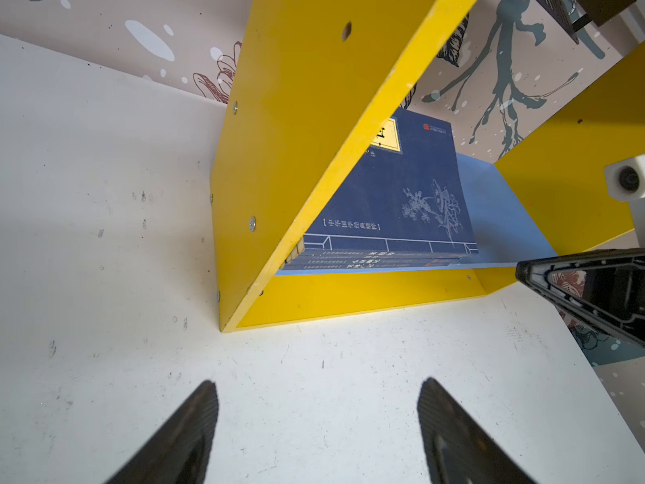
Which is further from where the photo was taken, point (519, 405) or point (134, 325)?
point (519, 405)

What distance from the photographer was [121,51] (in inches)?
15.31

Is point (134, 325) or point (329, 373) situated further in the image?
point (329, 373)

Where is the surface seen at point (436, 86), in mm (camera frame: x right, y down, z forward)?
(241, -309, 576)

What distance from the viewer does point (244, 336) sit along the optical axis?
0.297 meters

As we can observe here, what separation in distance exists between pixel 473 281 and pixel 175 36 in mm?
646

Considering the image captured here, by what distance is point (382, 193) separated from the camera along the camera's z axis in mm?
213

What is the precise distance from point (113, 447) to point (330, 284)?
0.255 metres

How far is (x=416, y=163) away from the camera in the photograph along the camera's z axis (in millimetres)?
246

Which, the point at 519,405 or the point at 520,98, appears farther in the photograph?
the point at 520,98

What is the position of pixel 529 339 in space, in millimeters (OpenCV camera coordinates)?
(413, 181, 556)

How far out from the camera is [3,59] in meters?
0.317

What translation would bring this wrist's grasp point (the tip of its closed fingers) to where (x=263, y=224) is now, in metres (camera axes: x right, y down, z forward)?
(-0.038, -0.060, 0.090)

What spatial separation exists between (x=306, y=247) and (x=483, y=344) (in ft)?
1.506

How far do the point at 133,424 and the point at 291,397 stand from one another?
140 mm

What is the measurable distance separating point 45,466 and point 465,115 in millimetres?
832

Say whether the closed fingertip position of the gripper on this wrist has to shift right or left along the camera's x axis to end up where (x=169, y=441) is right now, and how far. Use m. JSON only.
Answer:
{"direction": "left", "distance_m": 0.035}

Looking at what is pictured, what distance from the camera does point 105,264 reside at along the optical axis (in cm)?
26.6

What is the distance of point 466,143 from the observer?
2.410ft

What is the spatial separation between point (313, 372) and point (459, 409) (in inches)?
10.16

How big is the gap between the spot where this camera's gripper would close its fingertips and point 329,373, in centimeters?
24.7

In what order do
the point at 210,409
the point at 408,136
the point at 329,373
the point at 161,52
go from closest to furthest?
the point at 210,409 < the point at 408,136 < the point at 329,373 < the point at 161,52

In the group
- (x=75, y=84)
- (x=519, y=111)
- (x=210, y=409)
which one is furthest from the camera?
(x=519, y=111)

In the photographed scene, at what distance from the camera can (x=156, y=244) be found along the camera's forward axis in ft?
0.983

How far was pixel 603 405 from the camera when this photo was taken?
1.851ft

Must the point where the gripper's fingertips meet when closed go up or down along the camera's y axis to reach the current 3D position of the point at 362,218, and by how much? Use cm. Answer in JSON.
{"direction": "up", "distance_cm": 6.5}

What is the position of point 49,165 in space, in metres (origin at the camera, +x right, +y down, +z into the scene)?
(-0.295, -0.077, 0.286)
